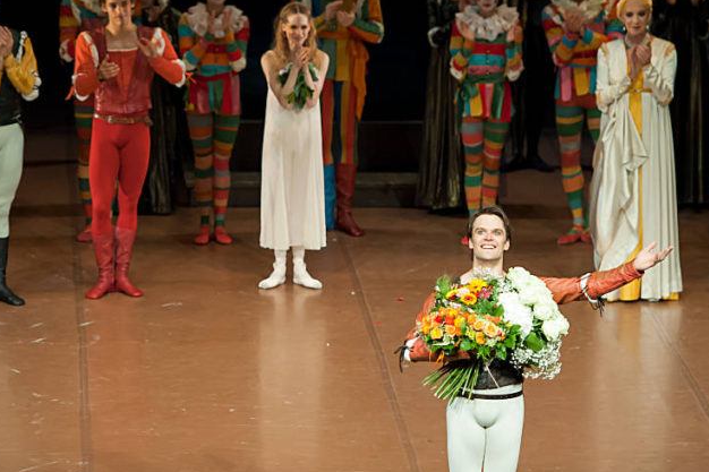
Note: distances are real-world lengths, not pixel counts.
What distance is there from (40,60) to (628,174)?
448 inches

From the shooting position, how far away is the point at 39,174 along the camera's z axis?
2140cm

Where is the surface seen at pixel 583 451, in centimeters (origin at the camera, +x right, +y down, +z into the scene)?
(85, 79, 1232)

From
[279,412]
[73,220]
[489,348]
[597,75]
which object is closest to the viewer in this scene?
[489,348]

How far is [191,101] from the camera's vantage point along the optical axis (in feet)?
57.3

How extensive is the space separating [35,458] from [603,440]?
7.01ft

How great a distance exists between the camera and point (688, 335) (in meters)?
15.0

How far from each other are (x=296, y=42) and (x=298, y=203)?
874 millimetres

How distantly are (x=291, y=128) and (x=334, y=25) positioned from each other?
187cm

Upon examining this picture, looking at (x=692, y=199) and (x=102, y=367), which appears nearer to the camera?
(x=102, y=367)

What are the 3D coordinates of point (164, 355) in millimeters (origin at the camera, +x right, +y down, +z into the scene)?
(-820, 519, 14425)

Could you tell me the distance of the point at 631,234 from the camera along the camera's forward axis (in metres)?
16.0

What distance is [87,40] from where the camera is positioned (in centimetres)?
1560

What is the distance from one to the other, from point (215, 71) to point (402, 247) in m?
1.52

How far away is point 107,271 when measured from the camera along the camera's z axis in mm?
16184

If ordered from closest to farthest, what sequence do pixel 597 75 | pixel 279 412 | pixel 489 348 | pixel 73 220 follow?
1. pixel 489 348
2. pixel 279 412
3. pixel 597 75
4. pixel 73 220

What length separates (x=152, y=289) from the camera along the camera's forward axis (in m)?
16.4

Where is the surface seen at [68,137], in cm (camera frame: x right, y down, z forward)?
(-202, -70, 2355)

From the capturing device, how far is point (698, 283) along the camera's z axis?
16.7 metres

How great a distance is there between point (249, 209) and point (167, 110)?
836mm

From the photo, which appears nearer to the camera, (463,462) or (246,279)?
(463,462)

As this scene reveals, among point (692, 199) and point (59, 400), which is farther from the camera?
point (692, 199)

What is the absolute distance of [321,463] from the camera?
12.1m
